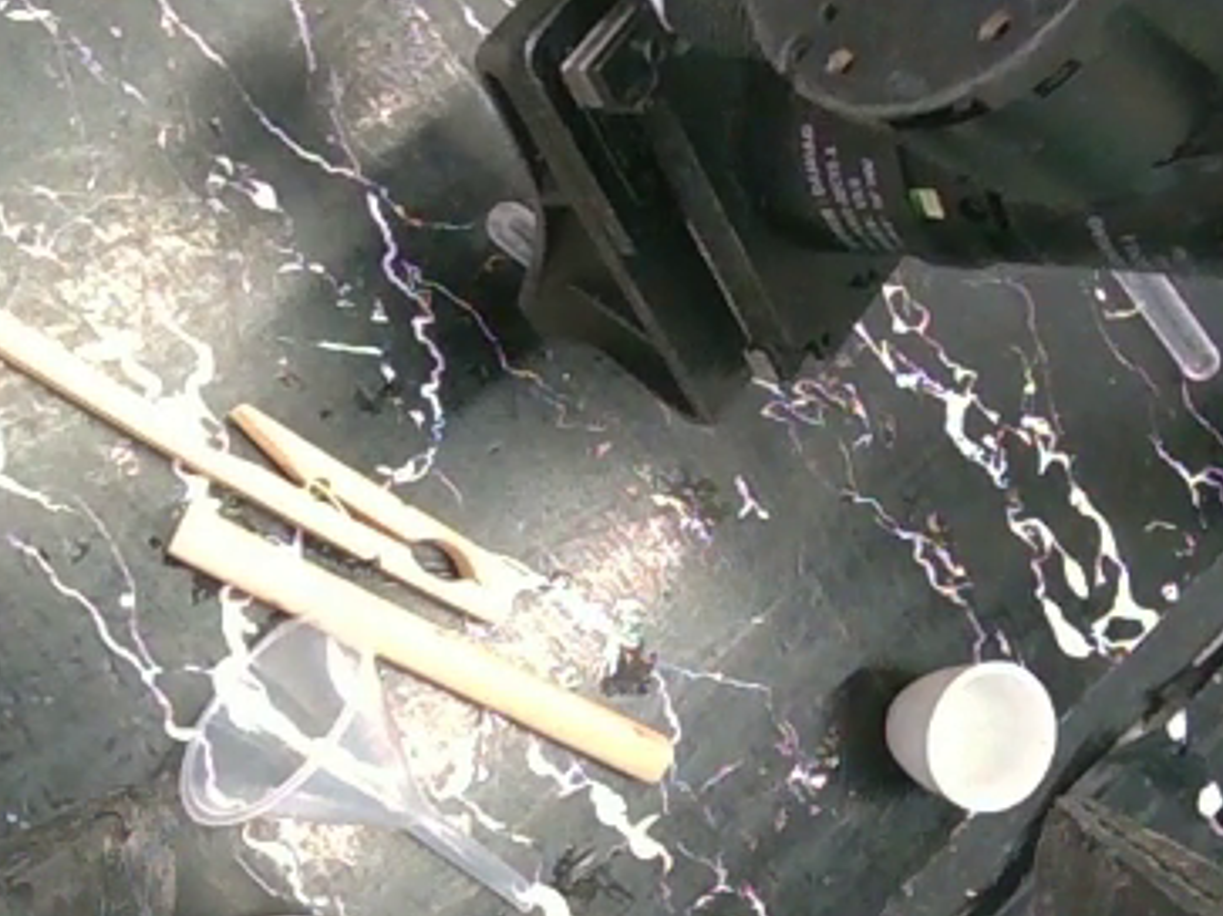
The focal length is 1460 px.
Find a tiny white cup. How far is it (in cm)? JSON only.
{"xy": [975, 732], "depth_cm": 43.9}
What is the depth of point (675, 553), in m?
0.434
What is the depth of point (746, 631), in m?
0.444
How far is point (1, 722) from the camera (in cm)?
36.3
